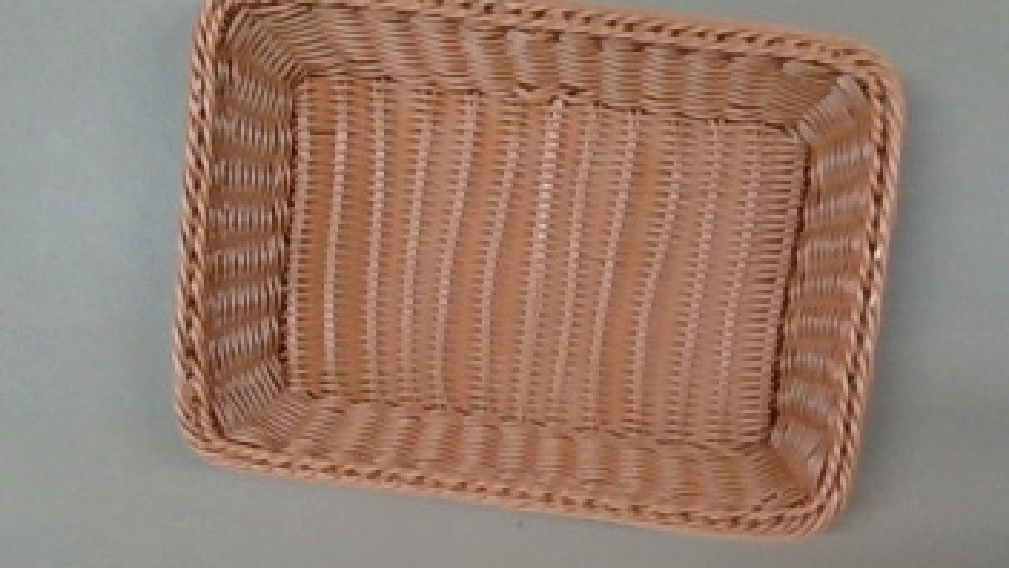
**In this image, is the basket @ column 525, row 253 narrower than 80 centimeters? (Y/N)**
Y

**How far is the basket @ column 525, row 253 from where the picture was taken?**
60.4 centimeters

